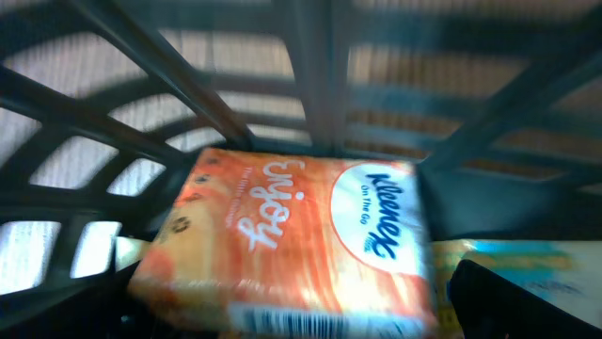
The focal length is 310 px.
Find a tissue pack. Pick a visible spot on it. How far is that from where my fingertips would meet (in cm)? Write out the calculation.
Where the fingertips would meet: at (299, 278), depth ~ 9.5 cm
Tissue pack: at (293, 234), depth ~ 7.7 cm
Ahead = object depth - fingertip depth = 7.7 - 9.5 = -1.8 cm
Right of the fingertips ~ -0.1 cm
Down from the fingertips ~ -1.7 cm
Distance = sqrt(ahead**2 + right**2 + down**2) = sqrt((-1.8)**2 + (-0.1)**2 + (-1.7)**2) = 2.5 cm
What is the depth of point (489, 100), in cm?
5.4
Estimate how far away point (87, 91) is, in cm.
6.3
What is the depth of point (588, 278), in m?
0.09
